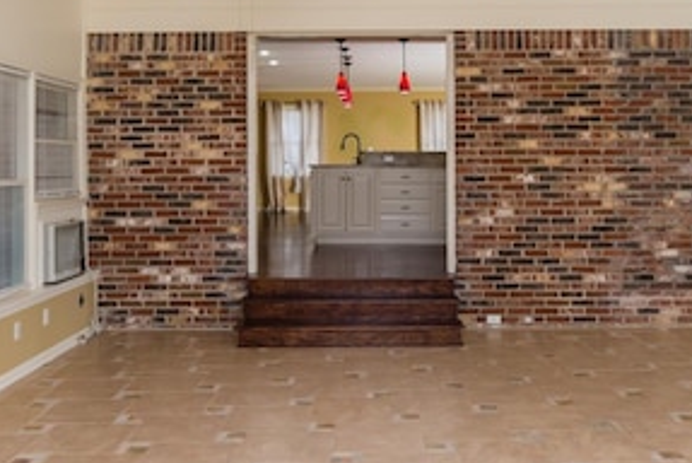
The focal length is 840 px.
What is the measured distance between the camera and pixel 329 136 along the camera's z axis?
15.2m

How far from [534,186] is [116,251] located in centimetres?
335

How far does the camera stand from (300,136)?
1515 cm

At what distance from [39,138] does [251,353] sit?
2.10 metres

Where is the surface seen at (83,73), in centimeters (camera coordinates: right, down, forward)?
(-207, -126, 666)

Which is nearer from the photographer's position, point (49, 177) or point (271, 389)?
point (271, 389)

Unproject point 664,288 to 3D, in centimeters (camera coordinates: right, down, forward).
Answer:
(254, 44, 664)

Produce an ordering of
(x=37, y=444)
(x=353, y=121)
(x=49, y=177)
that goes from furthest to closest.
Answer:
(x=353, y=121) → (x=49, y=177) → (x=37, y=444)

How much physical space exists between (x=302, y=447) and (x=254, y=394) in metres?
0.97

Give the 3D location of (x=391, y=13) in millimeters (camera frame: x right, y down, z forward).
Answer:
(366, -1725, 6493)

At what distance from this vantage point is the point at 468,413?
4509mm

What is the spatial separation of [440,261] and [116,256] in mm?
2900

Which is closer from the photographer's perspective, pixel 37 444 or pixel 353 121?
pixel 37 444

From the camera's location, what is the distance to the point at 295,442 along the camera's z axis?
13.5 ft

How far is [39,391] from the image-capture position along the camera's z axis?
16.6ft

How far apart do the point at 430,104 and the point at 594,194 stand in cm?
857

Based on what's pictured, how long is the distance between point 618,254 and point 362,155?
154 inches

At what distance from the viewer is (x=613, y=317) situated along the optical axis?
21.9ft

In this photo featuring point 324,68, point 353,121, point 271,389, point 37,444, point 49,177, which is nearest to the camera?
point 37,444

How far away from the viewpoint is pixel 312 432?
426 centimetres

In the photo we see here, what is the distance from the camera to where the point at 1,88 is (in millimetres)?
5324

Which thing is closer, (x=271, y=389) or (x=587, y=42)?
(x=271, y=389)

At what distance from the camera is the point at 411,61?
11563 mm
